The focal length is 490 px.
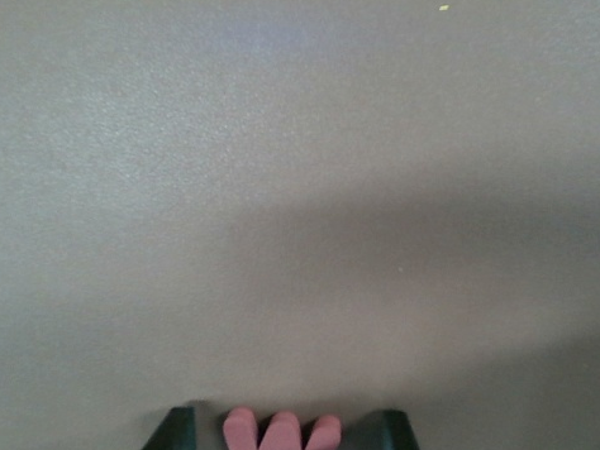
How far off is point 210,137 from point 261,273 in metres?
0.04

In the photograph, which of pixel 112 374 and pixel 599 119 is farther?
pixel 112 374

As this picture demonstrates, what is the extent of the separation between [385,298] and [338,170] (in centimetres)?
4.1

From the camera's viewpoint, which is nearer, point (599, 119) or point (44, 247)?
point (599, 119)

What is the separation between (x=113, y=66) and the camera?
15.0cm

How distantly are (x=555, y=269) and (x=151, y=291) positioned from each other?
12.3 centimetres

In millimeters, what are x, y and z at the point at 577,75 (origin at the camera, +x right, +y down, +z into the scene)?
(78, -42, 136)

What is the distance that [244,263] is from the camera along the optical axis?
15.1 cm

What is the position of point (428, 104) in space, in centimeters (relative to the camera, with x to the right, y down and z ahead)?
(3.7, -3.5, 14.1)

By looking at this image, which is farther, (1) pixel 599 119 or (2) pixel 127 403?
(2) pixel 127 403

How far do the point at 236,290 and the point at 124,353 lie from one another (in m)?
0.04

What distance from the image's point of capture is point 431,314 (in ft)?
0.48

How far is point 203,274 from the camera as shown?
152 millimetres

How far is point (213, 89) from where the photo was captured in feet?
0.48

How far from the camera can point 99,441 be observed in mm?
161

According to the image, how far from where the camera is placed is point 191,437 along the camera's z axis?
0.505ft

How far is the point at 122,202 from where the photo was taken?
0.504 feet

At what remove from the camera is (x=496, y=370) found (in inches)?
5.69

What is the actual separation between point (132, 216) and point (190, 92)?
4.2 centimetres

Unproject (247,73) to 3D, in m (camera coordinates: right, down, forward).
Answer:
(-0.015, -0.044, 0.146)

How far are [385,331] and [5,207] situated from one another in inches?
4.91
